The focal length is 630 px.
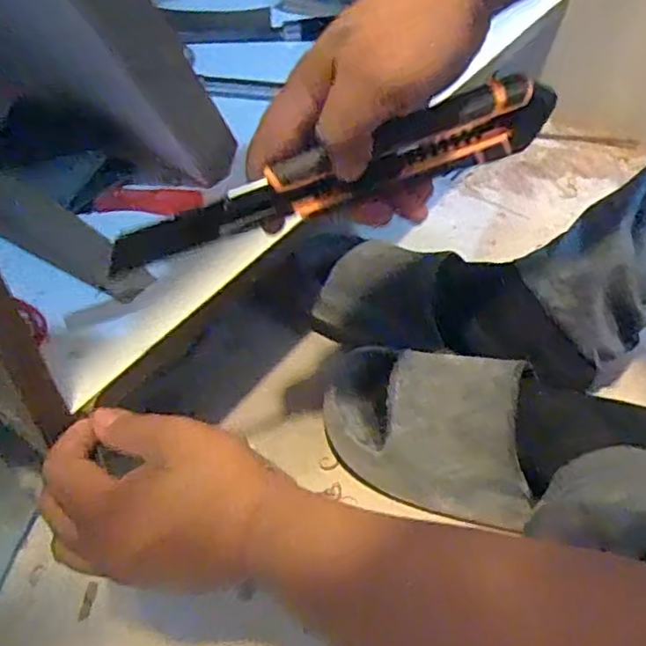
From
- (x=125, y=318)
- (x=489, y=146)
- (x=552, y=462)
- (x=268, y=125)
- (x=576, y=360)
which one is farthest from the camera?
(x=576, y=360)

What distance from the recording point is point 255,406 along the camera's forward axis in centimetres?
55.5

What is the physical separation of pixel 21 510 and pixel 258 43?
504 mm

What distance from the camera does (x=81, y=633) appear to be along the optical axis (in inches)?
17.14

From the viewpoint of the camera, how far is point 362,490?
1.652 feet

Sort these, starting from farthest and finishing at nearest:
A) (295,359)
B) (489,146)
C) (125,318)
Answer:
(295,359) > (125,318) > (489,146)

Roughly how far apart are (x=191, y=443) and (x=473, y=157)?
8.54 inches

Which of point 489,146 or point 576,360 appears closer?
point 489,146

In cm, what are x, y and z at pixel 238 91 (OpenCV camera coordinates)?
(-7.8, -21.4, 58.6)

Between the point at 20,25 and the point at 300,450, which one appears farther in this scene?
the point at 300,450

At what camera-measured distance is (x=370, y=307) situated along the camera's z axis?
1.802 ft

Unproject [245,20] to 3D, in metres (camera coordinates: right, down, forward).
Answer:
(-0.082, -0.320, 0.671)

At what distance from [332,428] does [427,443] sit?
0.080m

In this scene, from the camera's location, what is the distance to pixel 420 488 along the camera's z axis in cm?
47.8

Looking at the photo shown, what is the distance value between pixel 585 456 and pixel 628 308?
15.4 centimetres

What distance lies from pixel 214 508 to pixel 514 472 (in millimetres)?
243

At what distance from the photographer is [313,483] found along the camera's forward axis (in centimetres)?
50.8

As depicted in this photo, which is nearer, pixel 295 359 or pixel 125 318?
pixel 125 318

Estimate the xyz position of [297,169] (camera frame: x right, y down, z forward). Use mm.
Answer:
(-13, -78, 322)

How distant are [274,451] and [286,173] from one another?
277 millimetres

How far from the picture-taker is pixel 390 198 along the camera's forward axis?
1.137 ft

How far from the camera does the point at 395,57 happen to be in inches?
10.61

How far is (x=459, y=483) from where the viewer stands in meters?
0.463
